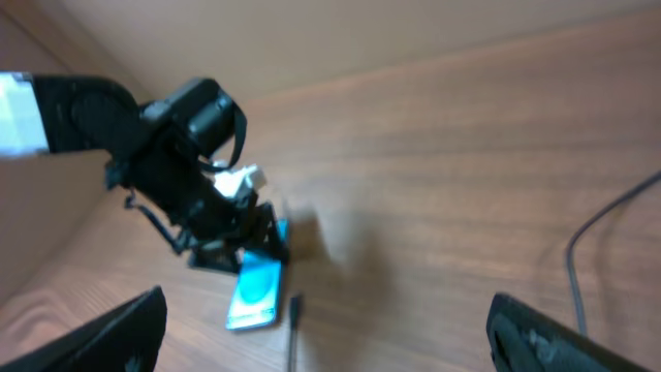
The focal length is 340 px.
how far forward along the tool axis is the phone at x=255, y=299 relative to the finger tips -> Approximately 223 millimetres.
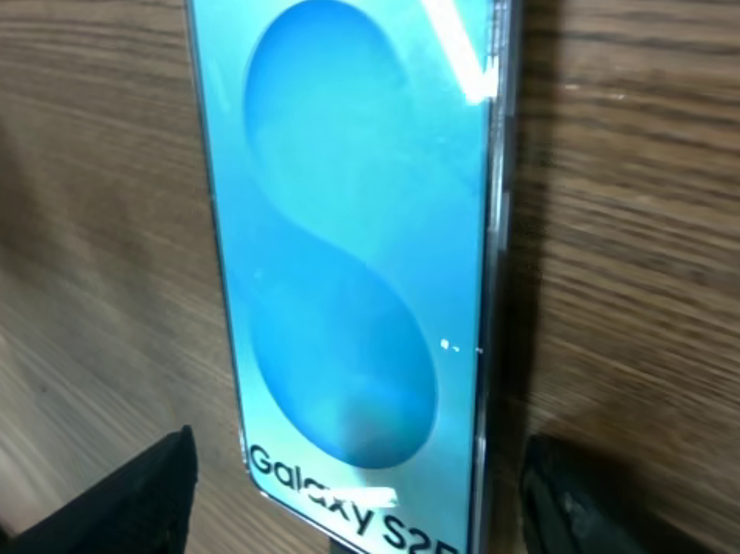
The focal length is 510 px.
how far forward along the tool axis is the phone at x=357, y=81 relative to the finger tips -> Approximately 18 millimetres.
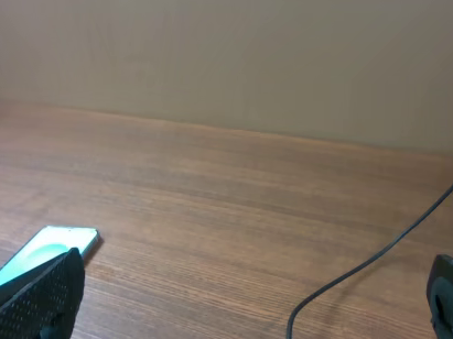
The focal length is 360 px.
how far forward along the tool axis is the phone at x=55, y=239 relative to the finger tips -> Approximately 224 millimetres.
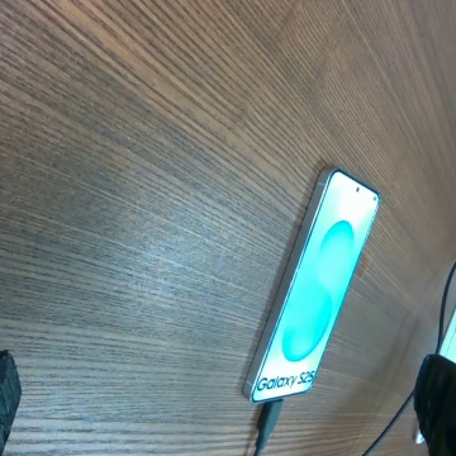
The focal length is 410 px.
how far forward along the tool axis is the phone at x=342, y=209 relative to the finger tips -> Approximately 157 millimetres.
